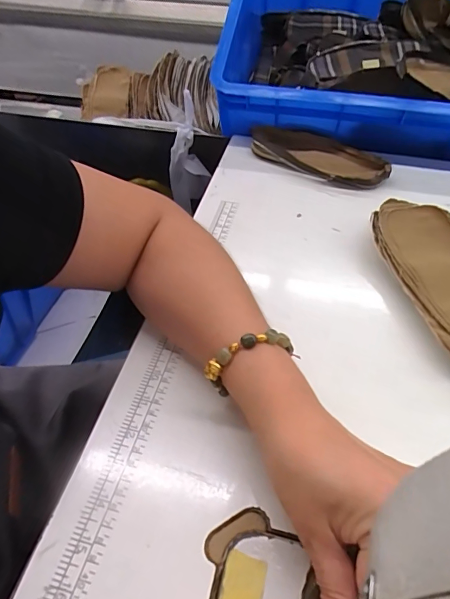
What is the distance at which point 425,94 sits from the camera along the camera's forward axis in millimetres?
522

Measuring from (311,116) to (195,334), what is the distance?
40.8 centimetres

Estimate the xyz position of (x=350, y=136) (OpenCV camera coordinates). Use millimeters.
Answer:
(177, -230, 590)

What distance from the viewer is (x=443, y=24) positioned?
0.65 meters

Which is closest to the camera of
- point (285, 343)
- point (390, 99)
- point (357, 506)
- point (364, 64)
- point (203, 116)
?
point (357, 506)

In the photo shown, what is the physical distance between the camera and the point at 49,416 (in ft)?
1.50

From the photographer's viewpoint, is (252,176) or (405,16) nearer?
(252,176)

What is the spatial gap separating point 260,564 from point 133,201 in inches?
11.07

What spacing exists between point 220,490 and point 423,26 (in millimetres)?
741

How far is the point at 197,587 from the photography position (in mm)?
247

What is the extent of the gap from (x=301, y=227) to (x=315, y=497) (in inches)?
12.57

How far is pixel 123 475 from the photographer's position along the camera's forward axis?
0.29 metres

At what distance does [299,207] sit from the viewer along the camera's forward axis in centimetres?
50.2

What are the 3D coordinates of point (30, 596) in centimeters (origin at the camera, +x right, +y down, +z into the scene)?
(-11.2, 17.1, 24.1)

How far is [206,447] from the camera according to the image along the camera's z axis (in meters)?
0.30

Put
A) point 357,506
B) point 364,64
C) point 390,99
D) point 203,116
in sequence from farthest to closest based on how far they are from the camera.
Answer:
point 203,116 → point 364,64 → point 390,99 → point 357,506

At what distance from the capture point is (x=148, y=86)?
716 mm

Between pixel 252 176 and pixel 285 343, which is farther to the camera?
pixel 252 176

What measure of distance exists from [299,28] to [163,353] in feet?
2.13

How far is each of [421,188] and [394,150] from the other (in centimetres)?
9.3

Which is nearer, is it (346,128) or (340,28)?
(346,128)

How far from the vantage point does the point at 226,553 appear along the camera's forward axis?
0.850 feet

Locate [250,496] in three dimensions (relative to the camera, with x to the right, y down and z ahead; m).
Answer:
(0.017, 0.133, 0.282)
